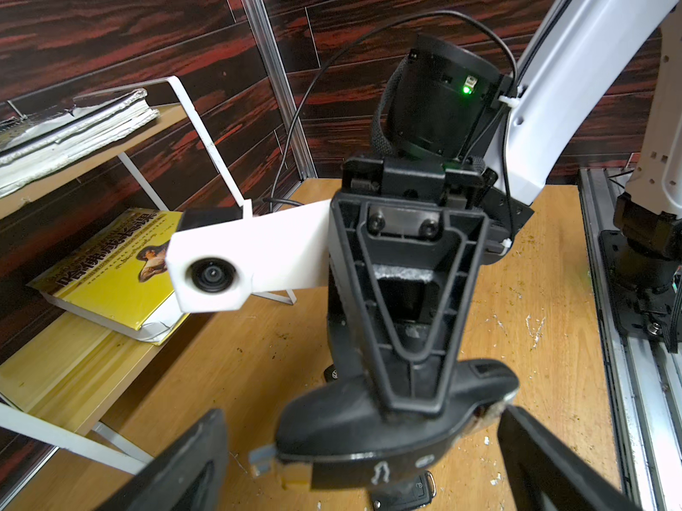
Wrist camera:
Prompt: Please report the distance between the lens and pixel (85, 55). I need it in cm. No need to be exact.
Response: 45

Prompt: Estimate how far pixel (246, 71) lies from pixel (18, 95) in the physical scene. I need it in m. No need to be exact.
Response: 0.42

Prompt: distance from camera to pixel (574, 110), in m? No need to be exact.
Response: 0.18

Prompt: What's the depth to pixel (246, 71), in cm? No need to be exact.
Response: 71

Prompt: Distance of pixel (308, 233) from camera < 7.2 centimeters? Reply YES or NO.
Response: NO.

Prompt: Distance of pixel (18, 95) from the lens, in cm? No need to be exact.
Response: 40

